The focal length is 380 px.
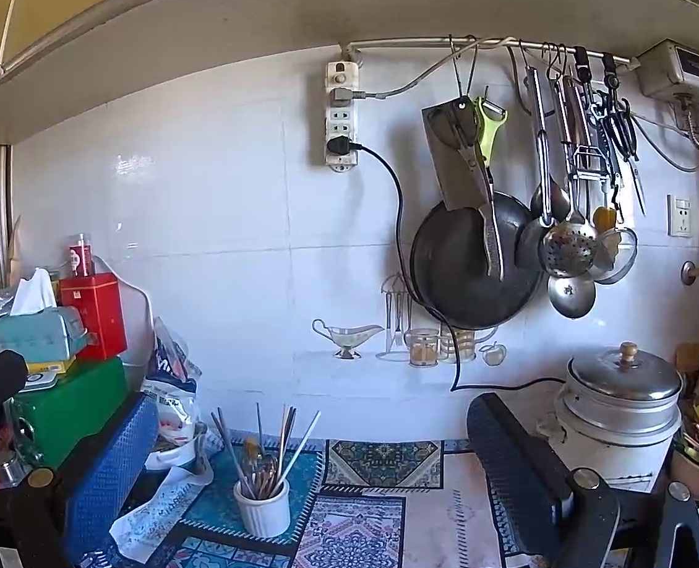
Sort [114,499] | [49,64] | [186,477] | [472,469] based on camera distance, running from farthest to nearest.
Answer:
[472,469]
[186,477]
[49,64]
[114,499]

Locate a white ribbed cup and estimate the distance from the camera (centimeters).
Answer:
(263, 506), 52.0 centimeters

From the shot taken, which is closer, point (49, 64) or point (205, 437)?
point (49, 64)

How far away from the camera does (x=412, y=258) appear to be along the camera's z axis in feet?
2.062

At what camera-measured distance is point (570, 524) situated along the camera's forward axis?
59mm

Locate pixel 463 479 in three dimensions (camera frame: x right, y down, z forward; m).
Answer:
(0.238, 0.389, 0.676)

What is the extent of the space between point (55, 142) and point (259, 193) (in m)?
0.632

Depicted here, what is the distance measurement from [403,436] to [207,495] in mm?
419

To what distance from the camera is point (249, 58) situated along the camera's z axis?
2.108ft

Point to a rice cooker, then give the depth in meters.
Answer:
[618,410], 0.445 meters

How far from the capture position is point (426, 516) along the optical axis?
0.589 metres

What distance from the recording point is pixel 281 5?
454mm

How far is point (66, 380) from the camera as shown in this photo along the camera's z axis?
58.5cm

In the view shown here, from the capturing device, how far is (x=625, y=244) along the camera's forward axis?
54.0cm

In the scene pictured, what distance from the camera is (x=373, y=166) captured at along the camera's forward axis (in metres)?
0.657

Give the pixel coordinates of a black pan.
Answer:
(470,268)

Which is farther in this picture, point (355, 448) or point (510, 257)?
point (355, 448)

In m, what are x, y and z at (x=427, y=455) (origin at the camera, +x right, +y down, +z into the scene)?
(0.167, 0.347, 0.715)

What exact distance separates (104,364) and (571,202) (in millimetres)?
947

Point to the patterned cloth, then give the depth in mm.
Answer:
(340, 565), 482 mm

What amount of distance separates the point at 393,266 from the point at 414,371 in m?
0.204
